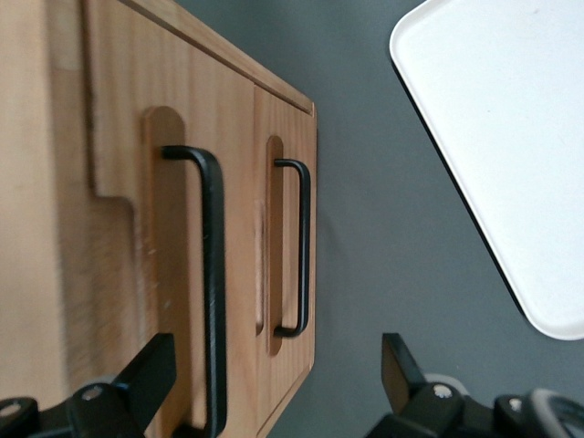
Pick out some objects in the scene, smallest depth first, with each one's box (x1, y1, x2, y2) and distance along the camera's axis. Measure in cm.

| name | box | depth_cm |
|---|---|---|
| wooden cabinet | [0, 0, 317, 438] | 15.5 |
| white tray | [390, 0, 584, 339] | 36.3 |

